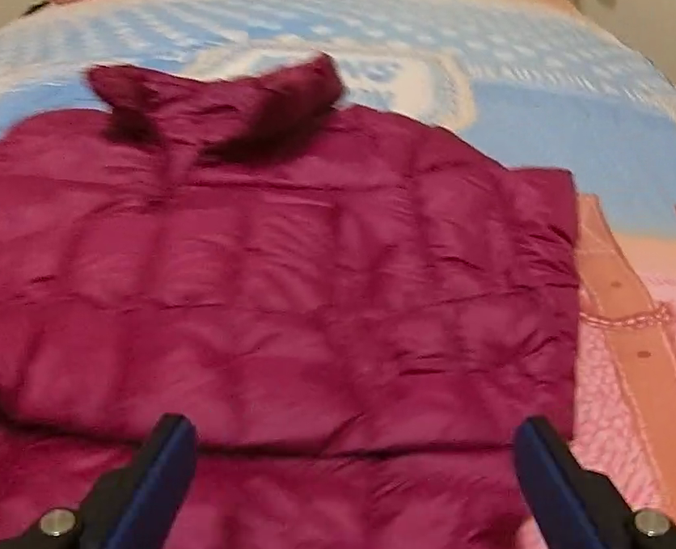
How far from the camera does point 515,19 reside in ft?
2.580

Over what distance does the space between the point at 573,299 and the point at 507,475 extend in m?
0.092

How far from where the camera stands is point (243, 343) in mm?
183

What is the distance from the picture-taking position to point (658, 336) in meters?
0.223

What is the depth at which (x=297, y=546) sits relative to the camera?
0.134 metres

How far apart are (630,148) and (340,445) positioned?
0.405 meters

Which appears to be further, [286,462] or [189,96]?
[189,96]

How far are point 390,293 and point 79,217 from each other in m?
0.174

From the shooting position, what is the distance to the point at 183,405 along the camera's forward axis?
15.9cm

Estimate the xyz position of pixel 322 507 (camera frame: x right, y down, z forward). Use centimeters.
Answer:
(-0.5, 7.3, 14.5)

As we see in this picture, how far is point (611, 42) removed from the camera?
816mm

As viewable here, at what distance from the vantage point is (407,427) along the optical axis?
162mm

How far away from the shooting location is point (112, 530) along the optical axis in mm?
69

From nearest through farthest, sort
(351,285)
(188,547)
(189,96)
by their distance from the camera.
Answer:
(188,547), (351,285), (189,96)

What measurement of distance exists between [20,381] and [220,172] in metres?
0.180

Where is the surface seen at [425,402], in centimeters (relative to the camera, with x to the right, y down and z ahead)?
(3.1, 4.4, 16.9)

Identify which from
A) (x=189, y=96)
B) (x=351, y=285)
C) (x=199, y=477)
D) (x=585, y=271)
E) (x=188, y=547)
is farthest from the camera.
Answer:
(x=189, y=96)

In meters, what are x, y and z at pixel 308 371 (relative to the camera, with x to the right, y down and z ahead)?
(-0.011, 0.035, 0.176)

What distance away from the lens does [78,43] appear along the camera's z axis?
68.5 cm

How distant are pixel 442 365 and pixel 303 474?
65 millimetres

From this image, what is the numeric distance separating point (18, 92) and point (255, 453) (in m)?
0.591

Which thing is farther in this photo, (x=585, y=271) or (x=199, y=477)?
(x=585, y=271)

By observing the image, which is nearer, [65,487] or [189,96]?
[65,487]
